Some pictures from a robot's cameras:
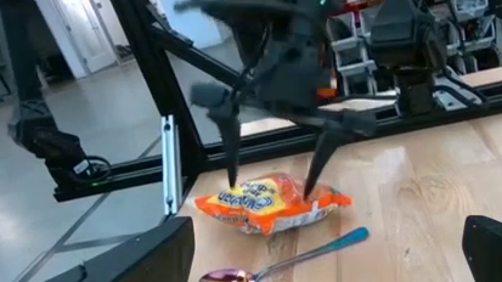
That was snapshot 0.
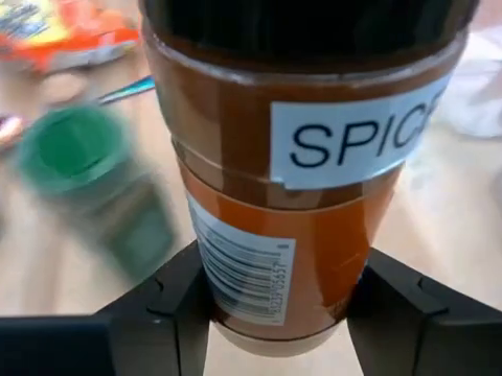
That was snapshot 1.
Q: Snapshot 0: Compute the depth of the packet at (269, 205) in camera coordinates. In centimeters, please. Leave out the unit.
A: 39.8
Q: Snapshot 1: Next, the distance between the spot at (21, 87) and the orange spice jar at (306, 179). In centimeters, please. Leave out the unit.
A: 34.6
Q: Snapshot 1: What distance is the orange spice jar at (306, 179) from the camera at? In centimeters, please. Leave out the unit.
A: 4.7
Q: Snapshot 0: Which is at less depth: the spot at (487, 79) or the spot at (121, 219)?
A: spot at (487, 79)
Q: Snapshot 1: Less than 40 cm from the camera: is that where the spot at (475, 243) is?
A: yes
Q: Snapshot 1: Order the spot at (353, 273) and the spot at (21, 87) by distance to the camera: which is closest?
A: spot at (353, 273)
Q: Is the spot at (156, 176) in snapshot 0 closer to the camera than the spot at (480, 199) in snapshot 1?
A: no
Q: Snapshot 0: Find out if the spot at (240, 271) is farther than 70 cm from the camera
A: no
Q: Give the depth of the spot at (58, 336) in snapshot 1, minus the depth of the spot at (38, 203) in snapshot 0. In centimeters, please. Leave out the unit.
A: -306.0
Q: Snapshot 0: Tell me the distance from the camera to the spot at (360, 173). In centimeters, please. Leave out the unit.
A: 49.9
